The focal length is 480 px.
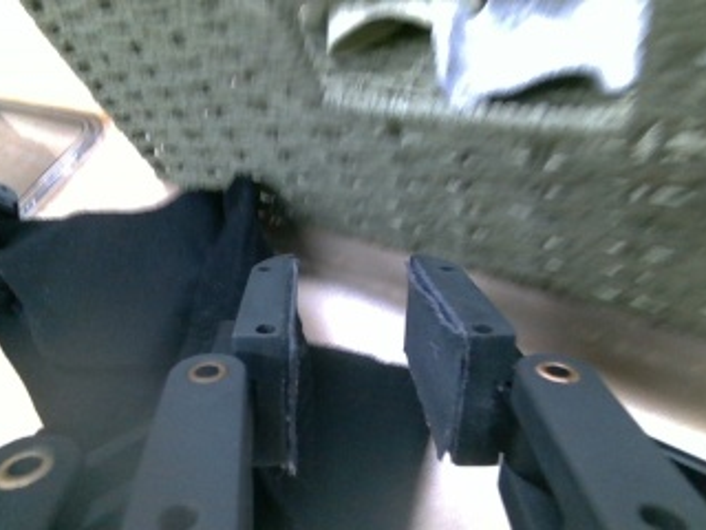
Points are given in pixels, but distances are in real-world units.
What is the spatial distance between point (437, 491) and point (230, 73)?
0.480 feet

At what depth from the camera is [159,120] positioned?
211 mm

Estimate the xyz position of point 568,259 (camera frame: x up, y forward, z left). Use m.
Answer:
(0.002, 0.147, -0.063)

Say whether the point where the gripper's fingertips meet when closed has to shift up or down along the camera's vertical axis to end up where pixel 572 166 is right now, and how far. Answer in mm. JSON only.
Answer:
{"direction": "up", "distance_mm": 32}

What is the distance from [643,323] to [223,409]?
13.9cm

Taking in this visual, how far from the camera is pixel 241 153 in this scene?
0.197 metres

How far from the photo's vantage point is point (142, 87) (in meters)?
0.195

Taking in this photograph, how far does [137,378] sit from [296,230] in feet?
0.306

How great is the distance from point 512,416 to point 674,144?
6.8cm

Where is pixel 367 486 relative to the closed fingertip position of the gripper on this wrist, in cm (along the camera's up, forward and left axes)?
(-5.5, 2.3, -0.5)

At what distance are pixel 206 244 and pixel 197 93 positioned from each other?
0.069 m

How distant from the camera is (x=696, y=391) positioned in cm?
13.9

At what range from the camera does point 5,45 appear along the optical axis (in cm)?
45.7

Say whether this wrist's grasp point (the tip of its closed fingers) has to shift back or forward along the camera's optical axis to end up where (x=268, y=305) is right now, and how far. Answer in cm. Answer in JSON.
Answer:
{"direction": "back", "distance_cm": 3.1}

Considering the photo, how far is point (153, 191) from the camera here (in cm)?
26.9

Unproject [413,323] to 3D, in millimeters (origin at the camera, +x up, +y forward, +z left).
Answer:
(-12, 97, -12)

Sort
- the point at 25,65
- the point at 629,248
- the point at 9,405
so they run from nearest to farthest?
the point at 629,248
the point at 9,405
the point at 25,65

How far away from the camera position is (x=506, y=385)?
76 millimetres

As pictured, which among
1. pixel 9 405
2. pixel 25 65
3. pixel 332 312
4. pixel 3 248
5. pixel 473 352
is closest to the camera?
pixel 473 352

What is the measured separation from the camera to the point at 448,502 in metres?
0.139

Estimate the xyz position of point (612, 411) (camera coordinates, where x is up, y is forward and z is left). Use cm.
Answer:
(-1.9, 6.3, -3.3)

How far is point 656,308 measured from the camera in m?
0.145

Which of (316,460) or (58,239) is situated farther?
(58,239)

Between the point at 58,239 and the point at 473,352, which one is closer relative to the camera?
the point at 473,352

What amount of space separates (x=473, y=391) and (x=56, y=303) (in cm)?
20.6

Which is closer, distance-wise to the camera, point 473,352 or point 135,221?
point 473,352

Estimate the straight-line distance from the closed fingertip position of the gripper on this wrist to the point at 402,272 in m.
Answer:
0.078
